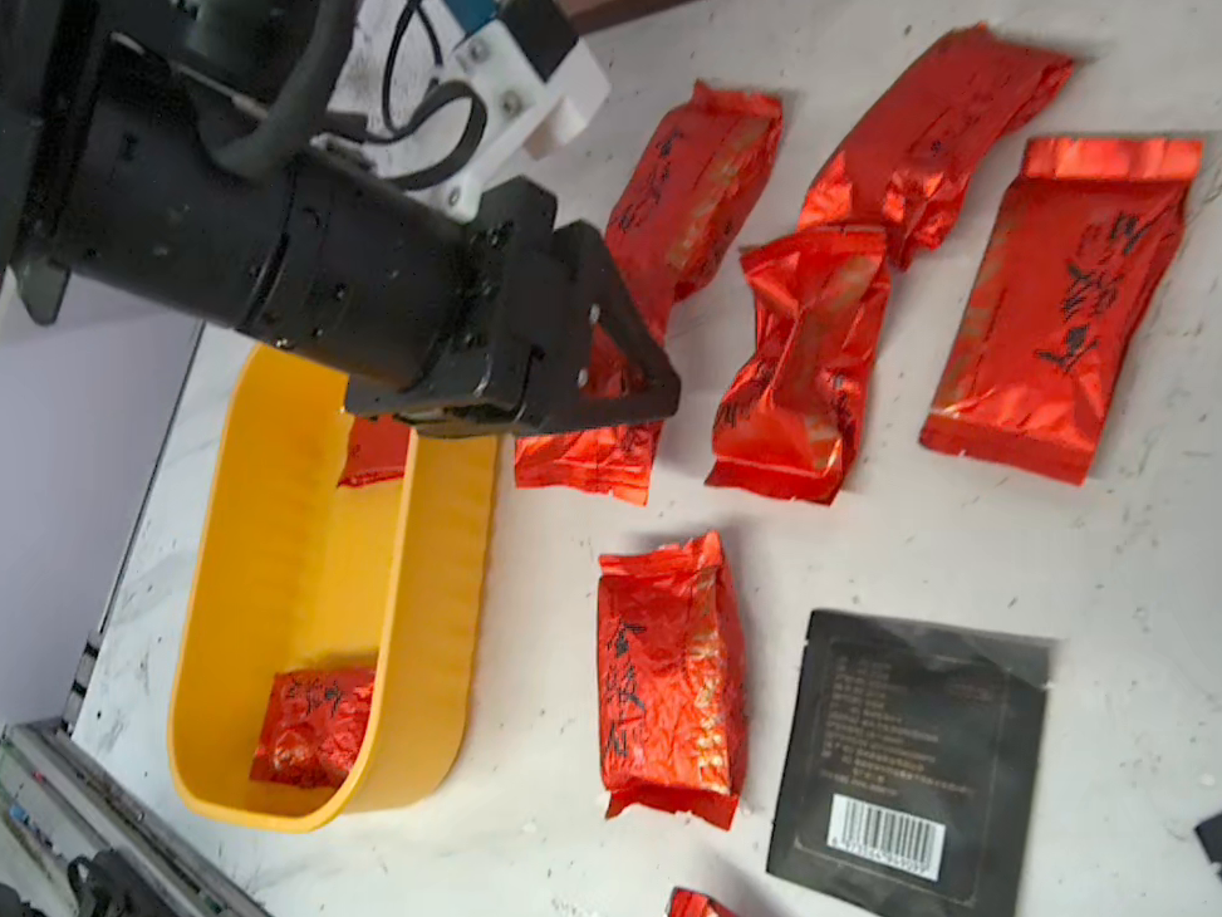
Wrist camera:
Prompt: Would a 99 millimeters slot accommodate the red tea bag at (1090, 217) widthwise? True or false?
Response: True

Prompt: Report the depth value at the red tea bag at (1090, 217).
Response: ~270 millimeters

